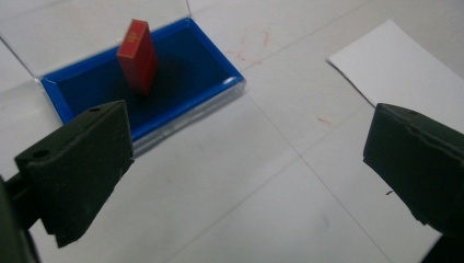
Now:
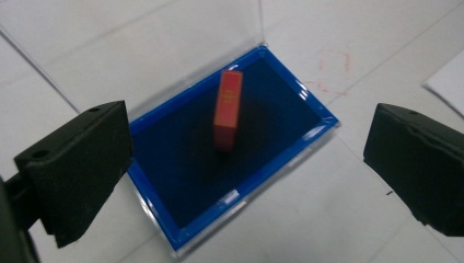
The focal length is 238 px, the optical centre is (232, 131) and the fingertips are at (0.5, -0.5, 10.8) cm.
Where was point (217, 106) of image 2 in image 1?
[122, 44]
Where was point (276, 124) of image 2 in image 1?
[190, 77]
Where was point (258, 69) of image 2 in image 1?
[183, 36]
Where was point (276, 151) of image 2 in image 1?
[186, 97]
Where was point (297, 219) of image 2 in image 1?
[201, 155]
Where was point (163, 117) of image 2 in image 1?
[93, 67]
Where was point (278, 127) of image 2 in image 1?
[192, 80]
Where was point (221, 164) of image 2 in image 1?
[140, 105]
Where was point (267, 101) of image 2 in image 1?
[186, 60]
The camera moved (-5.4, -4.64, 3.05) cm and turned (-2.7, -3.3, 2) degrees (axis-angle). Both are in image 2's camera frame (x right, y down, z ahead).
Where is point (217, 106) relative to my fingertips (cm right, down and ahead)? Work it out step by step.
Same point in image 1: (122, 44)
Lens distortion: small
Corrected for the turn = (122, 44) rotated by (2.7, 3.3, -2) degrees = (133, 37)
Shift in x = 133 − 217 = -84 px
Pixels from centre = 133 − 232 = -99 px
Depth = (focal length × move right − pixels from centre × move ahead) ÷ shift = (238 × (-5.4) − (-99) × 3.05) ÷ (-84) = (-1285.2 − (-301.95)) ÷ (-84) = -983.25 ÷ (-84) = 11.7 cm
Right of the camera = (x − centre x) × depth ÷ focal length = (217 − 232) × 11.7 ÷ 238 = -0.7 cm
Down from the camera = (y − centre y) × depth ÷ focal length = (106 − 131) × 11.7 ÷ 238 = -1.2 cm
From the fingertips = (right, down, depth) − fingertips = (-0.7, -1.2, 11.7) − (0.5, -0.5, 10.8) = (-1.2, -0.7, 0.9) cm
Between the fingers? maybe
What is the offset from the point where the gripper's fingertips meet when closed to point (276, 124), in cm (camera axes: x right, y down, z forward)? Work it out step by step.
Same point in image 1: (190, 77)
Lens distortion: small
Corrected for the turn = (190, 77) rotated by (2.7, 3.3, -2) degrees = (202, 67)
Shift in x = 202 − 276 = -74 px
Pixels from centre = 202 − 232 = -30 px
Depth = (focal length × move right − pixels from centre × move ahead) ÷ shift = (238 × (-5.4) − (-30) × 3.05) ÷ (-74) = (-1285.2 − (-91.5)) ÷ (-74) = -1193.7 ÷ (-74) = 16.1 cm
Right of the camera = (x − centre x) × depth ÷ focal length = (276 − 232) × 16.1 ÷ 238 = 3.0 cm
Down from the camera = (y − centre y) × depth ÷ focal length = (124 − 131) × 16.1 ÷ 238 = -0.5 cm
From the fingertips = (right, down, depth) − fingertips = (3.0, -0.5, 16.1) − (0.5, -0.5, 10.8) = (2.5, 0.0, 5.3) cm
Between the fingers? no
